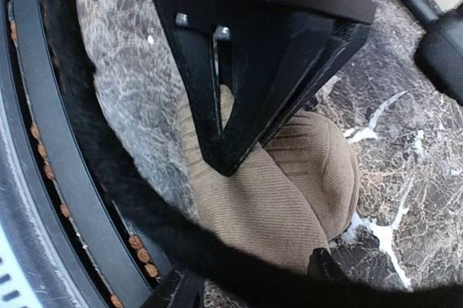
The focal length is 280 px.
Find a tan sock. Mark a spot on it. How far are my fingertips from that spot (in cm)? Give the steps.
Where the fingertips would meet: pixel (254, 275), depth ≈ 9.4 cm
Tan sock: pixel (256, 210), depth ≈ 11.2 cm
Ahead = object depth - fingertip depth = 11.2 - 9.4 = 1.8 cm
Right of the fingertips ≈ 0.1 cm
Down from the fingertips ≈ -2.0 cm
Straight-line distance = √(ahead² + right² + down²) = √(1.8² + 0.1² + (-2.0)²) = 2.7 cm
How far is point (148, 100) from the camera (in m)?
0.142
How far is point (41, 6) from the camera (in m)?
0.137
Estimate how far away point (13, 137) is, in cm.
12.0
